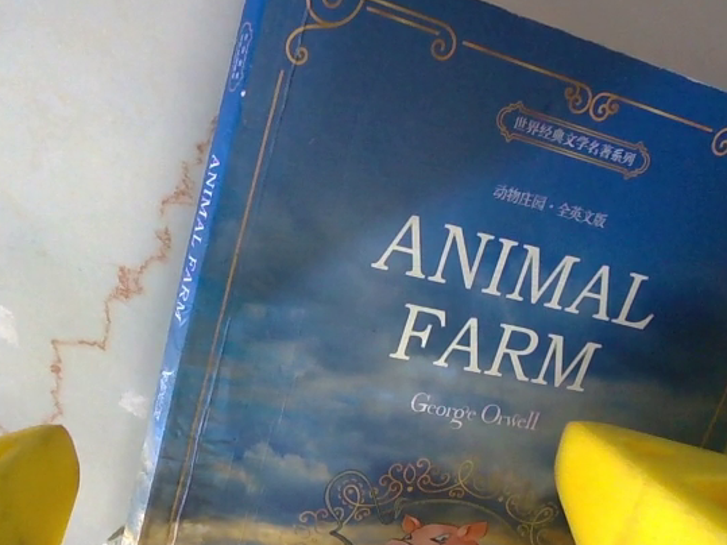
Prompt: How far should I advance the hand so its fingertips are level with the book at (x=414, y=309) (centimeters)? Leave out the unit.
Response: 3.2

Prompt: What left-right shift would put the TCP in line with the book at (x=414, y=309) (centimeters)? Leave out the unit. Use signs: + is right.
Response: 2.2

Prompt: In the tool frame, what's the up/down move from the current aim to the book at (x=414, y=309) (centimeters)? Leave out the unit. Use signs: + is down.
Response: -1.0

